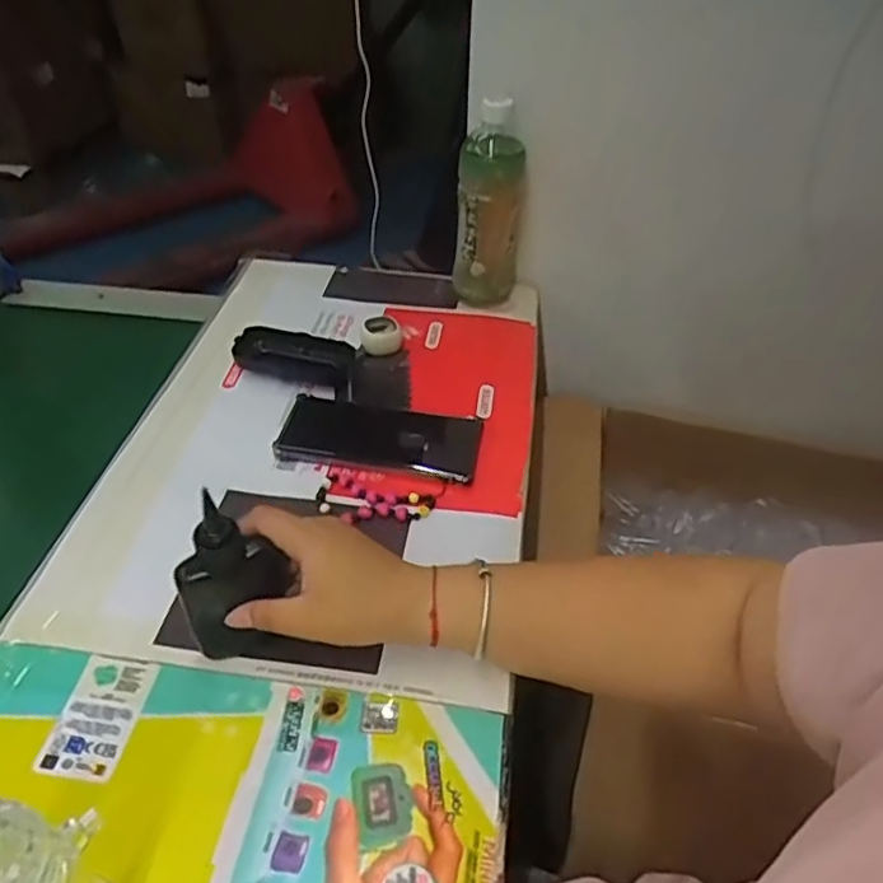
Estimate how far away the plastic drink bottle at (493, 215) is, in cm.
73.4
